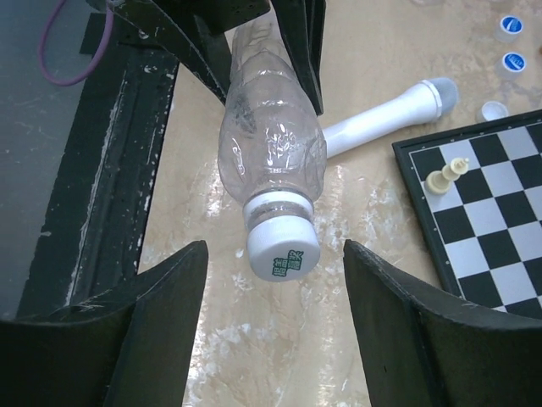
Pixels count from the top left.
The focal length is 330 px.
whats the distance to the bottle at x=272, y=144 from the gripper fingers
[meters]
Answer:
Roughly 0.047 meters
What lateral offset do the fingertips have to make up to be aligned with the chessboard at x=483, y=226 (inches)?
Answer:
Right 8.5 inches
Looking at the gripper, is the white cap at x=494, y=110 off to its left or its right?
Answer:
Right
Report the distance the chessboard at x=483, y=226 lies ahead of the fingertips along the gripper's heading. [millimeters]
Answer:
Roughly 126 millimeters
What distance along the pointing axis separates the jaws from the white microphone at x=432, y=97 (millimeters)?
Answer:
Roughly 242 millimeters
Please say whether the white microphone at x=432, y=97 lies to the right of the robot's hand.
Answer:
Yes
